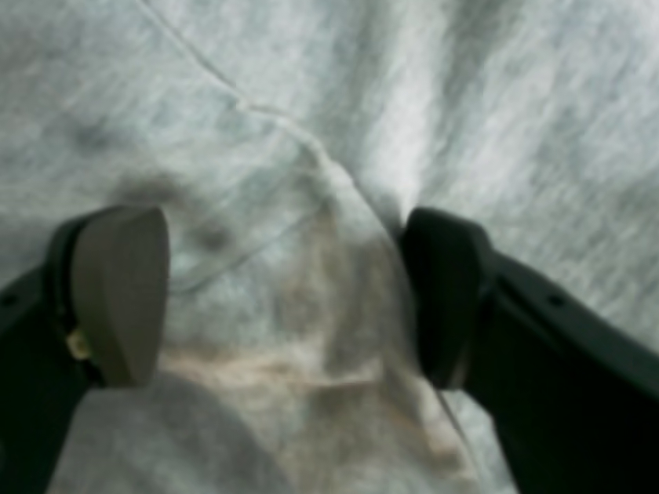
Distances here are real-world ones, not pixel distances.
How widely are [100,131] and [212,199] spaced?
43 millimetres

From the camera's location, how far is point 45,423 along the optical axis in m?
0.068

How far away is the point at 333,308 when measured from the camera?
4.62 inches

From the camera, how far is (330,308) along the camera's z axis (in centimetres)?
11.8

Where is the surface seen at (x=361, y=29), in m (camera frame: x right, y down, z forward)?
(0.008, -0.062, 0.126)

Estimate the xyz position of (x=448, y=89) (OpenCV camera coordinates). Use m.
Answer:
(0.033, -0.045, 0.128)

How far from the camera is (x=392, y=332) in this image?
0.354 feet

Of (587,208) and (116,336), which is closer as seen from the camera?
(116,336)

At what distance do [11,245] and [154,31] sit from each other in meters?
0.075

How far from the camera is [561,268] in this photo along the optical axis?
0.131 m

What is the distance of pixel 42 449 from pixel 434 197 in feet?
0.371

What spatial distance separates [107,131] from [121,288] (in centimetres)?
7.0

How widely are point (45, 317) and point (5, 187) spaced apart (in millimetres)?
81

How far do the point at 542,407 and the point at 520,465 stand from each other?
0.53 inches

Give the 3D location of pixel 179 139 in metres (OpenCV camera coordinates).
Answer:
(-0.045, -0.032, 0.125)

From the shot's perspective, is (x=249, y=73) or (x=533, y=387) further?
(x=249, y=73)

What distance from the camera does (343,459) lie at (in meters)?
0.129

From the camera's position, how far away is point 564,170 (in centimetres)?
13.0

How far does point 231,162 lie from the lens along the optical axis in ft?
0.407

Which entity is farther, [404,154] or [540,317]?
[404,154]

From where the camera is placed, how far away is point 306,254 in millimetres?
121
